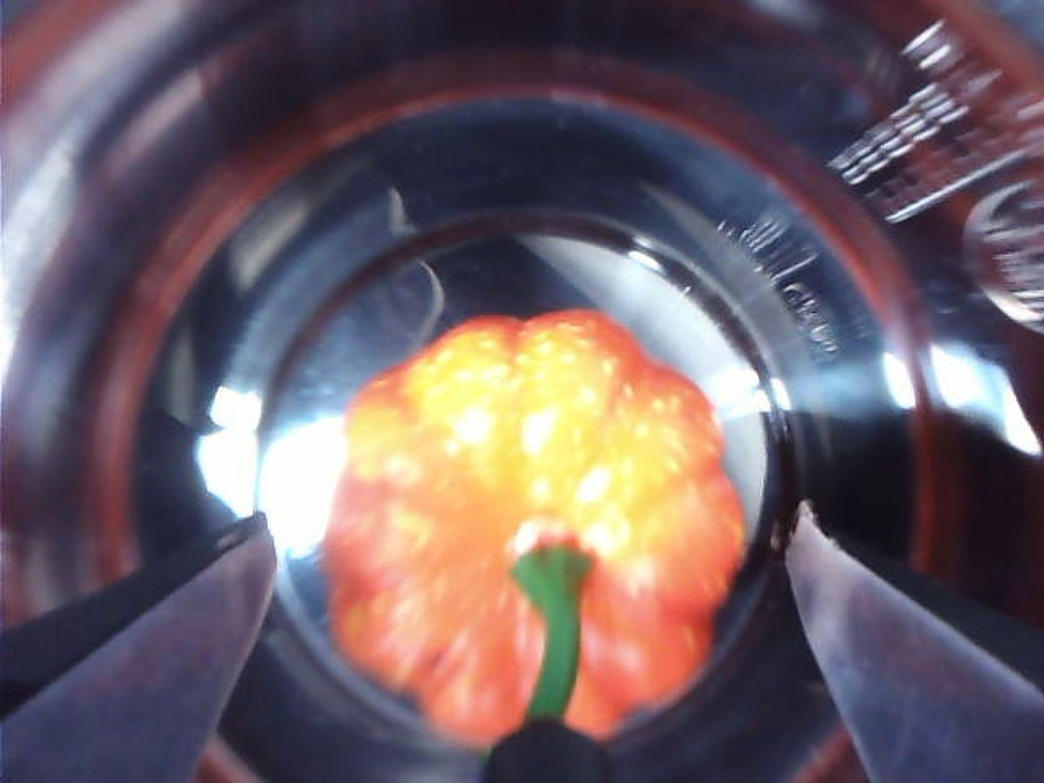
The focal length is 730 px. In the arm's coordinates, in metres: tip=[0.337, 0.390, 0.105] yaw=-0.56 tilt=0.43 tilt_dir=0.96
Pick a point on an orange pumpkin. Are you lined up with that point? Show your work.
Orange pumpkin: pixel (524, 436)
Spot straight below the gripper: (534, 531)
Error right in the picture: about -0.003 m
Error up in the picture: about 0.017 m
Picture right, in the arm's axes = (cos(yaw), sin(yaw)) = (cos(-0.56), sin(-0.56)) = (0.847, -0.531)
Picture up, in the arm's axes = (-sin(yaw), cos(yaw)) = (0.531, 0.847)
Move = error right * picture right + error up * picture up = -0.003 * (0.847, -0.531) + 0.017 * (0.531, 0.847) = (0.006, 0.016) m
New position = tip + move = (0.337, 0.390) + (0.006, 0.016) = (0.343, 0.406) m
Length of the move = sqrt(0.006^2 + 0.016^2) = 0.017 m
Lined up (within 0.02 m)? 0.017 < 0.02, so yes
